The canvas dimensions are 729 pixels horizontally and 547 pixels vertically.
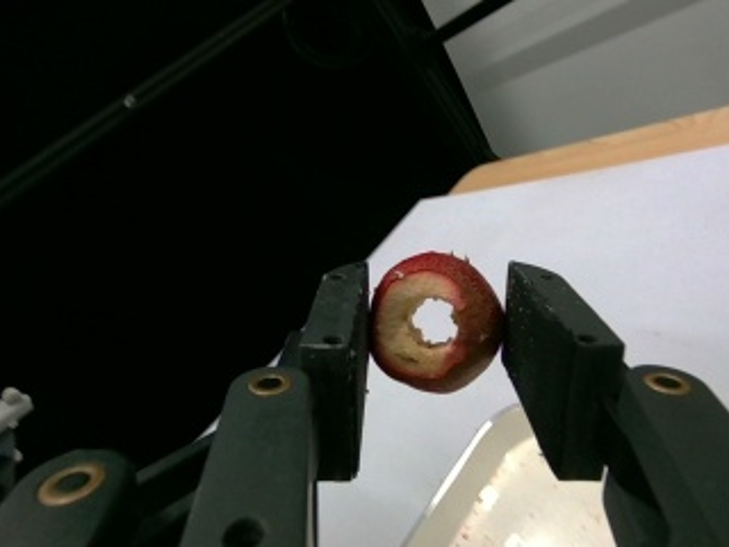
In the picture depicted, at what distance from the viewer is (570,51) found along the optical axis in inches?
60.45

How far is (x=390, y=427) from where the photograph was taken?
0.335 meters

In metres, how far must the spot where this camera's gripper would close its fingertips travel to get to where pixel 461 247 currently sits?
0.374

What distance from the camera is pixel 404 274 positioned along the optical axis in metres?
0.087

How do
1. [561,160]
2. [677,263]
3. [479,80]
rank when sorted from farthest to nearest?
[479,80], [561,160], [677,263]

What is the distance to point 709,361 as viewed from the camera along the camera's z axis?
0.217m

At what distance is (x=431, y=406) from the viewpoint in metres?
0.323

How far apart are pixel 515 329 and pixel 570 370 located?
2.2 centimetres

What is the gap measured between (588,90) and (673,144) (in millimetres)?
1363

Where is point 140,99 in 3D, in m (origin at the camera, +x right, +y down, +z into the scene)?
(-0.562, -0.439, 1.276)

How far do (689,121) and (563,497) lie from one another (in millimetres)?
369

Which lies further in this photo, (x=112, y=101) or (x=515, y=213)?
(x=112, y=101)

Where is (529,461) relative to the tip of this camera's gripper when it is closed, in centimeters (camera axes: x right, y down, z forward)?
(6.6, 8.4, 12.6)

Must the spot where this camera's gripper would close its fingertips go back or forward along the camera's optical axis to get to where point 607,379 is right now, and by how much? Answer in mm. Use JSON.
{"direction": "back", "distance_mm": 42}

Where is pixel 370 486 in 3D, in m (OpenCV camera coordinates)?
(0.004, 0.131, 0.302)

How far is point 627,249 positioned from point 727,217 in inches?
2.29

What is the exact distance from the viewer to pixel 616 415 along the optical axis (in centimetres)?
6.8

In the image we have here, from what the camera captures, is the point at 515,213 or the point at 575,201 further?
the point at 515,213

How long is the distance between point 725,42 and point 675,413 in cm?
162.7

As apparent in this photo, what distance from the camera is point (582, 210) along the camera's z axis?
38.5cm

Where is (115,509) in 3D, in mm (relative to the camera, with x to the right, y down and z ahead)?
(-27, 25, 55)

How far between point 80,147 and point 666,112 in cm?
162.2

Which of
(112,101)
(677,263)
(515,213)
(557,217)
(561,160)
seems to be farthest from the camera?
(112,101)

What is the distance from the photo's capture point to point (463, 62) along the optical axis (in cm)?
182.8

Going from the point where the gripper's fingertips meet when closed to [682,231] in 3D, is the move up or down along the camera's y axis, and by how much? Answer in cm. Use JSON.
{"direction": "up", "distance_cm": 3.5}

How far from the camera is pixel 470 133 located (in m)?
1.692

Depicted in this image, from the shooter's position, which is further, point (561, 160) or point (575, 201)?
point (561, 160)
